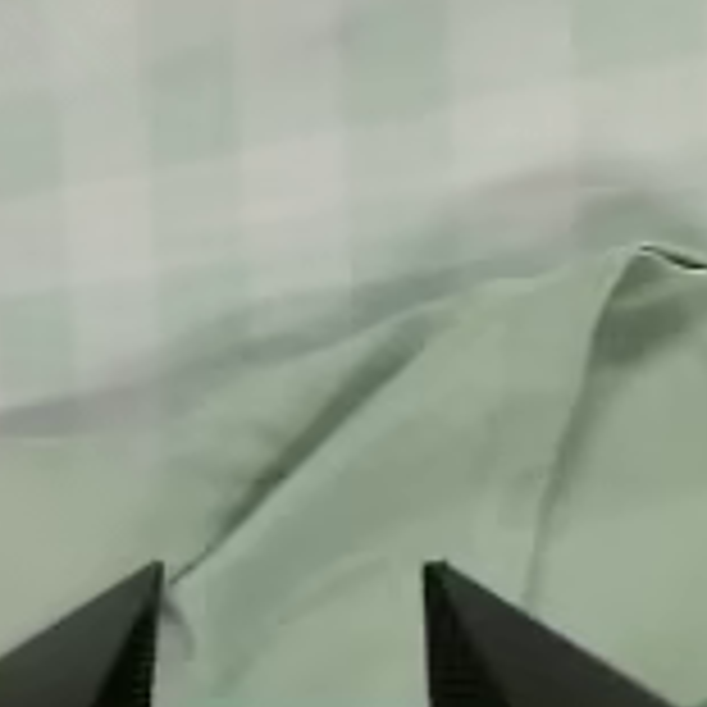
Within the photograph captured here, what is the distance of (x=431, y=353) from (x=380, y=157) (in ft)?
0.232

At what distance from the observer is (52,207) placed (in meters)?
0.417

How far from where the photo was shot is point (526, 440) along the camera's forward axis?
35.2 cm

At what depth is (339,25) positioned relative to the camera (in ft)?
1.212

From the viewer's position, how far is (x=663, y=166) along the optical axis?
1.099 feet

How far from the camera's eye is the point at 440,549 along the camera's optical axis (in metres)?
0.367

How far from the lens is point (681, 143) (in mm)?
333

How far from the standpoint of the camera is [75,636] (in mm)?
151

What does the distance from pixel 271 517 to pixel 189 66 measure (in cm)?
17.1

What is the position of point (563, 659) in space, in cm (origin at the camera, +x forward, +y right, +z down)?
(15.0, 3.0, 4.4)

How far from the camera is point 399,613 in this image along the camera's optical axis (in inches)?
14.63

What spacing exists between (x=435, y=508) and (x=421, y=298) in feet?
0.241

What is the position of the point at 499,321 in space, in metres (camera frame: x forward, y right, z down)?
(0.352, 0.048, -0.011)

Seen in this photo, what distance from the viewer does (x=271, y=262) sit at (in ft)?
1.266

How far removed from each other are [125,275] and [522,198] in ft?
0.515

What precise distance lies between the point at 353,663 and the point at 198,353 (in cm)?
12.9

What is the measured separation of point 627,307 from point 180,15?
19.5 centimetres

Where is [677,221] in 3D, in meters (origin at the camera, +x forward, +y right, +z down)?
(0.335, 0.100, -0.041)
